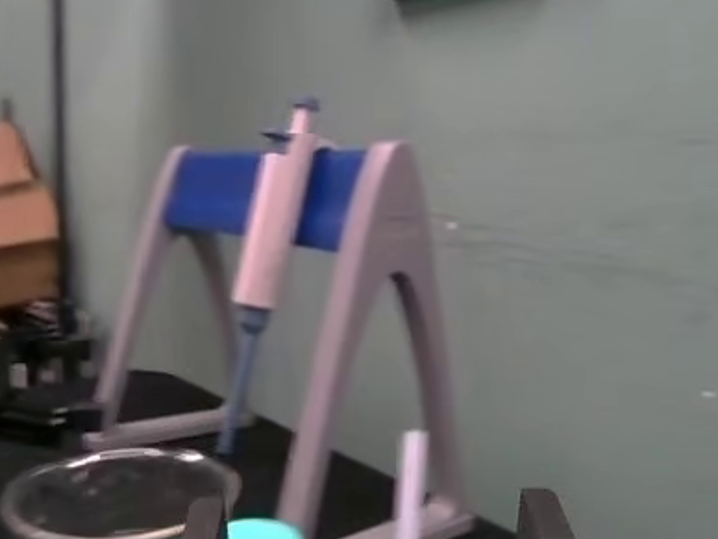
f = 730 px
The surface at (193, 365) is at a depth of 145 centimetres.
The estimated distance from the surface at (474, 37) to the surface at (193, 365) is 89 centimetres.
The distance between the lens and the surface at (306, 73) is 108 centimetres.
